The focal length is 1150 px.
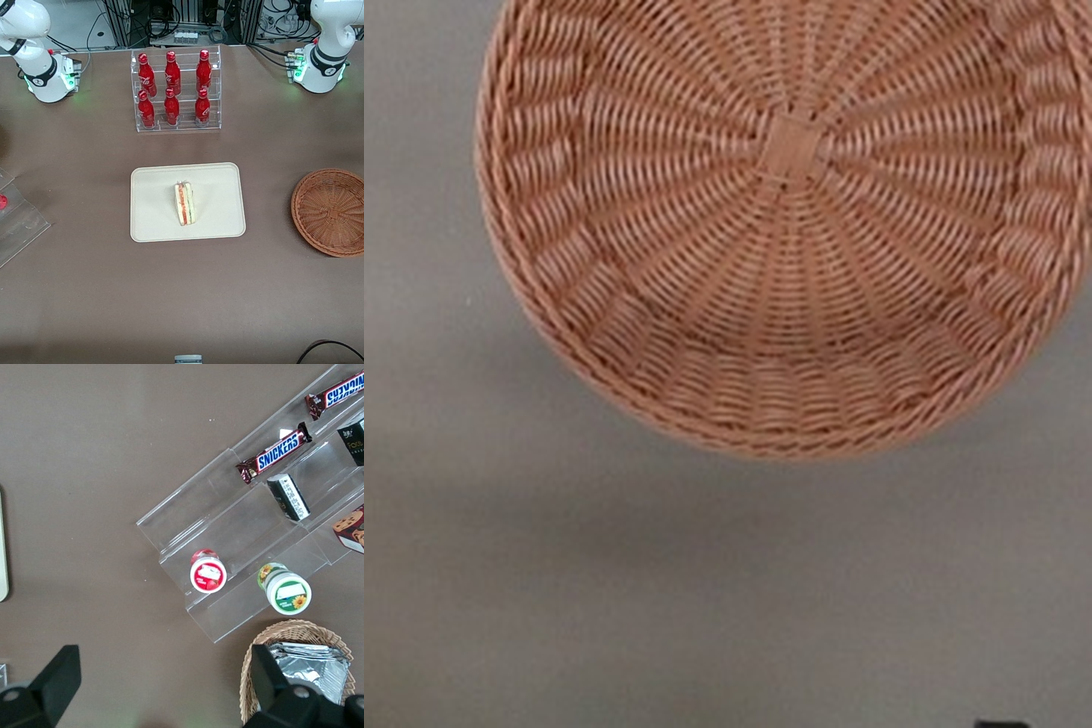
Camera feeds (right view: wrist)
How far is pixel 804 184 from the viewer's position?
0.568m

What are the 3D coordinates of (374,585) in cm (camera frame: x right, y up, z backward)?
(-20.5, -12.8, -66.2)

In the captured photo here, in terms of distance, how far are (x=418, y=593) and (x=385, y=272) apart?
7.44 inches

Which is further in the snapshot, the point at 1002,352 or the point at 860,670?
the point at 860,670

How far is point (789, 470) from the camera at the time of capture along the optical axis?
2.038ft

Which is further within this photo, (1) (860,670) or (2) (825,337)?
(1) (860,670)

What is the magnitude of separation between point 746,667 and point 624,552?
97 mm

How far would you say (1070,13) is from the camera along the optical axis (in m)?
0.493

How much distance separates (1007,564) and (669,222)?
0.261m

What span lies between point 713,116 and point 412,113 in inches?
6.18

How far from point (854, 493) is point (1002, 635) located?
0.386 feet

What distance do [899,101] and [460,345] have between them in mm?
264

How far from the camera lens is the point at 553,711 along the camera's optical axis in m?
0.674

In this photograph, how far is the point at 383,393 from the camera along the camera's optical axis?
631 millimetres

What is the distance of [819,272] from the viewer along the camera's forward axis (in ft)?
1.897

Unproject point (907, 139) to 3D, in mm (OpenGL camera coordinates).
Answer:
(88, 109, -558)

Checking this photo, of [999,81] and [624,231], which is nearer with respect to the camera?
[999,81]

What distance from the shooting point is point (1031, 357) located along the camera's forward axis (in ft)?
1.941

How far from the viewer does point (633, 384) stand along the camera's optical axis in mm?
565

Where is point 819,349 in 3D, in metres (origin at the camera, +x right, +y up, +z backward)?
(0.047, 0.008, -0.586)

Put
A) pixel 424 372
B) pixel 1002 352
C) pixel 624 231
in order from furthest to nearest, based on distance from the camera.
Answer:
pixel 424 372, pixel 624 231, pixel 1002 352

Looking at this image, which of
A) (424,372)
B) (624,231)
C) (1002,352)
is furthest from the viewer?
(424,372)

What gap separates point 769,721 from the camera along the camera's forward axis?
2.177ft
